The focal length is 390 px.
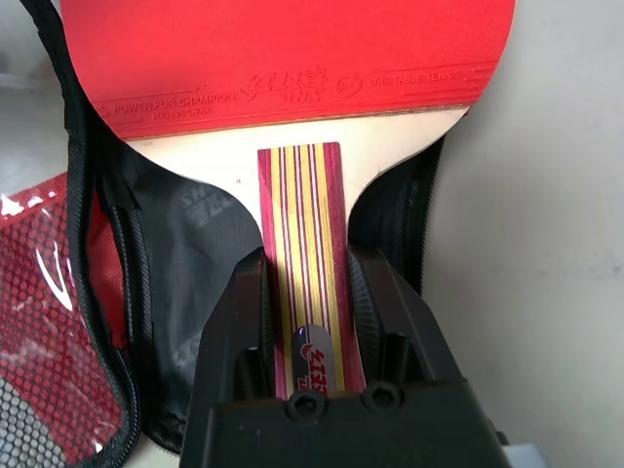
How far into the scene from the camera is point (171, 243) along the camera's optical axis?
175mm

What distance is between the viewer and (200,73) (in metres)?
0.126

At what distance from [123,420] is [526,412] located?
168mm

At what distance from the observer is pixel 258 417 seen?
6.4 centimetres

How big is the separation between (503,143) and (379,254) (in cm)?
8.8

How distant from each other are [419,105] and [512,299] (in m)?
0.090

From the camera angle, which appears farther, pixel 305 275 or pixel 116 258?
pixel 116 258

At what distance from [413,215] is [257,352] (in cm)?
9.9

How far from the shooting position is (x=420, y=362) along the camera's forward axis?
0.078 meters

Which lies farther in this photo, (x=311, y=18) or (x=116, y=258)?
(x=116, y=258)

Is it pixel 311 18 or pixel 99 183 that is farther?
pixel 99 183

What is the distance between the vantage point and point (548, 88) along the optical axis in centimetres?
16.1

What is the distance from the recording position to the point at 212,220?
0.558 feet

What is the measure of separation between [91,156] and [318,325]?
5.01 inches

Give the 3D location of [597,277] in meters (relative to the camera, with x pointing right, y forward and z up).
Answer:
(0.118, 0.154, -0.018)

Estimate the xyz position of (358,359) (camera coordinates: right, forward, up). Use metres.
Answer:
(0.017, 0.127, -0.042)

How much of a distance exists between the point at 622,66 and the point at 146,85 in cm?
18.8

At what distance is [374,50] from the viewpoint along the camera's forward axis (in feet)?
0.403

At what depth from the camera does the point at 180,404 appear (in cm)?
16.8

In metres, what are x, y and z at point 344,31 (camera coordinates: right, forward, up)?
(0.012, 0.123, 0.065)

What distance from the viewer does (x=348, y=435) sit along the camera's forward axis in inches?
2.39
